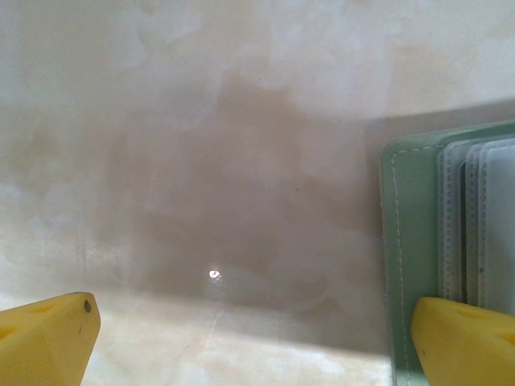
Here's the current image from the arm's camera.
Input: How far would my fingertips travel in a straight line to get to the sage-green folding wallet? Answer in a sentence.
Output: The gap between the jaw tips and the sage-green folding wallet is about 5.8 cm.
